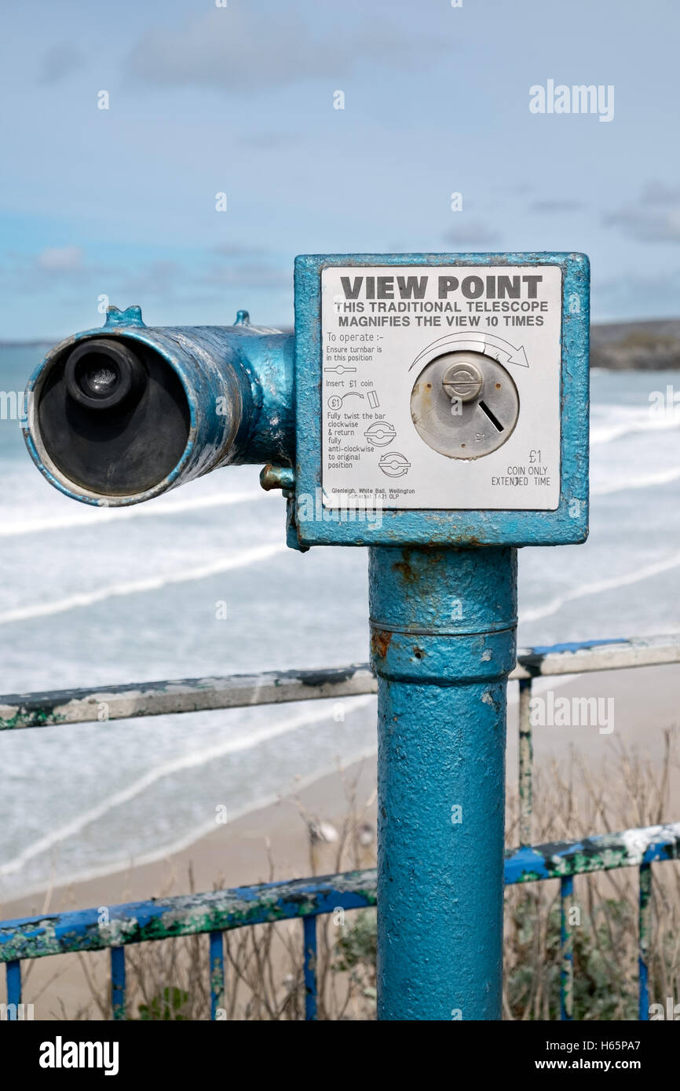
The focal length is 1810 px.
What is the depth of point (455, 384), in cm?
127.8
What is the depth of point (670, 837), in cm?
168.4
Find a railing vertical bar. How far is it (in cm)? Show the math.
Location: (526, 761)
Edges: (524, 679), (526, 842)
Span in pixels = √((526 - 524)² + (842 - 679)²) = 163 px
True span ≈ 15.0 cm
Distance from the camera = focal length · true span / span in pixels = 1810 · 15.0 / 163 = 166.6 cm
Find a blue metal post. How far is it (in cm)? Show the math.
Location: (441, 775)
Edges: (438, 1018), (441, 550)
Span in pixels = √((441 - 438)² + (1018 - 550)²) = 468 px
True span ≈ 35.0 cm
Distance from the camera = focal length · true span / span in pixels = 1810 · 35.0 / 468 = 135.4 cm
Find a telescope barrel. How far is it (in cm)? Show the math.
Location: (157, 406)
Edges: (24, 430), (290, 382)
Span in pixels = √((290 - 24)² + (430 - 382)²) = 270 px
True span ≈ 18.6 cm
Distance from the camera = focal length · true span / span in pixels = 1810 · 18.6 / 270 = 124.7 cm
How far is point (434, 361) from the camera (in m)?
1.290
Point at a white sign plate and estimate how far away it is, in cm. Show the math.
Location: (393, 363)
Edges: (408, 508), (467, 268)
Span in pixels = √((467 - 408)² + (508 - 268)²) = 247 px
True span ≈ 17.7 cm
Distance from the camera = focal length · true span / span in pixels = 1810 · 17.7 / 247 = 129.7 cm
